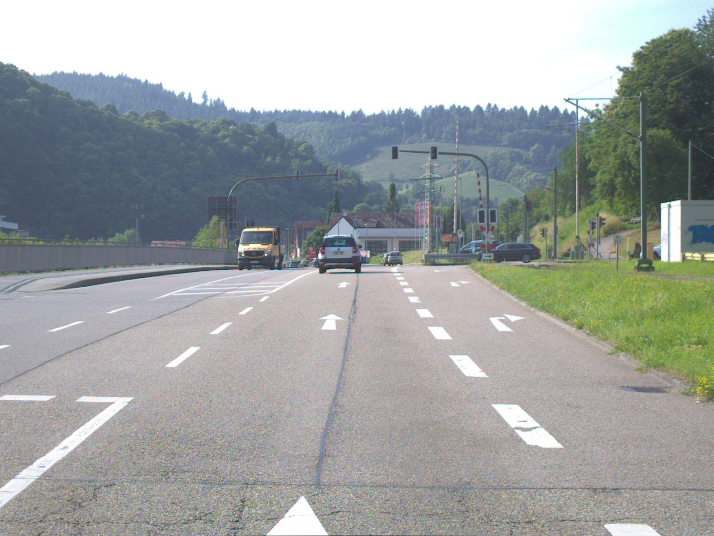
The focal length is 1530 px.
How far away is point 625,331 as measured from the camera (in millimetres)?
21864

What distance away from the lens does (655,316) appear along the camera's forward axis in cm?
2253

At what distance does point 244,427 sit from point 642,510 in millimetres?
3979

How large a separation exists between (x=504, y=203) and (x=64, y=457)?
6988cm

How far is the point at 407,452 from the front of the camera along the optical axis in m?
10.5

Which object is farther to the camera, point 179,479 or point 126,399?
point 126,399

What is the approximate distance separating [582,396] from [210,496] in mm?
6590

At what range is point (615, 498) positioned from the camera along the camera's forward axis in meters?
8.87

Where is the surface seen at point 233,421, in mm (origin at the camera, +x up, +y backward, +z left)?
(-1192, -11919, 963)

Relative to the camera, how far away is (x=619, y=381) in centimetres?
1613

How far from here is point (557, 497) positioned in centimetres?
887

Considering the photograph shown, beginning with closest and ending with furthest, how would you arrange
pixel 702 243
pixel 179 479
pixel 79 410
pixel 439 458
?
pixel 179 479
pixel 439 458
pixel 79 410
pixel 702 243

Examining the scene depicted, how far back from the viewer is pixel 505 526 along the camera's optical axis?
25.9ft

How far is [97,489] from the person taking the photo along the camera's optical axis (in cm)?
871

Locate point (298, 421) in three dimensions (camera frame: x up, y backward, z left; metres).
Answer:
(-1.20, -12.01, 0.46)

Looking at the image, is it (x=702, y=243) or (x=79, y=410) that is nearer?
(x=79, y=410)

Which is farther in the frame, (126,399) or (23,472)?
(126,399)

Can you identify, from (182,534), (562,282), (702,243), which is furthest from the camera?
(702,243)

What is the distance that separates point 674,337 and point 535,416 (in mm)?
7175

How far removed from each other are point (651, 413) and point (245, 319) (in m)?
12.6

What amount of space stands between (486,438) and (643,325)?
1007cm

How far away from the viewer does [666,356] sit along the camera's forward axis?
1813cm

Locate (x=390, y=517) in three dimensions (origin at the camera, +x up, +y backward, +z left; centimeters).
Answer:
(-132, -820, -18)
